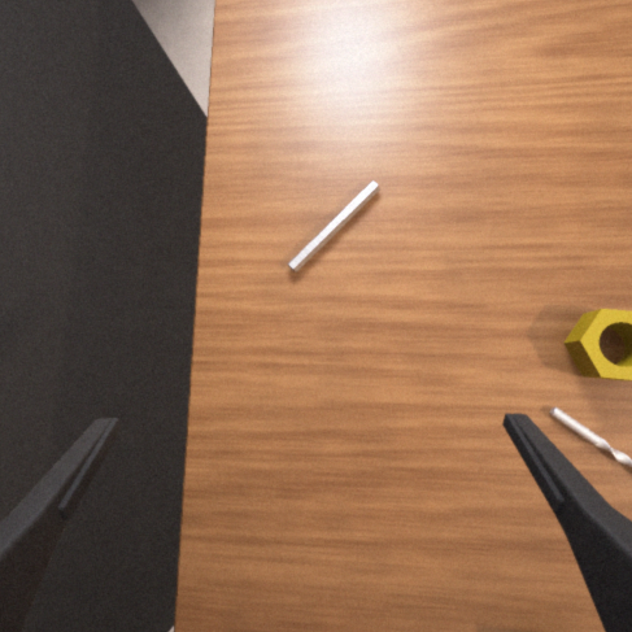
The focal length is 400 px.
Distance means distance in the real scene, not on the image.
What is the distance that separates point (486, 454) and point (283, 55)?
312 millimetres

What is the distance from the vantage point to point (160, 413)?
2.364 ft

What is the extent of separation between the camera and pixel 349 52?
11.49 inches

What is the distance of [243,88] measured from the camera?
0.30m

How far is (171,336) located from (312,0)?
600 mm

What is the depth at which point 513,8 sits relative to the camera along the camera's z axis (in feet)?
0.92

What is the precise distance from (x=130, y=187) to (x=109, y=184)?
52 mm

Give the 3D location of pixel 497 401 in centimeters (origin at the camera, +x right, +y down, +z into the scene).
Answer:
(11.1, 5.2, 24.5)

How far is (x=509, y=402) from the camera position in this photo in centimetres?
24.4

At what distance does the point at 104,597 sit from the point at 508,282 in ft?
2.20

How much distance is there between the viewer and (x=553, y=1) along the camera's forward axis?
10.87 inches

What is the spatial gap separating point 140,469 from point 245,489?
0.49 meters

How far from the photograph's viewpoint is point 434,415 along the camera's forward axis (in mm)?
249

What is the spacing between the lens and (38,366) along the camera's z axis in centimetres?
45.8

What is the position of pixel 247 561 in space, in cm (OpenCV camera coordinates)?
(-4.2, 15.2, 25.2)

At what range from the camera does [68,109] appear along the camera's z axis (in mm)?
498

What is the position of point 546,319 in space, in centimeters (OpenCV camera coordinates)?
(14.4, 0.2, 24.8)

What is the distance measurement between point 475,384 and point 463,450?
0.04 m
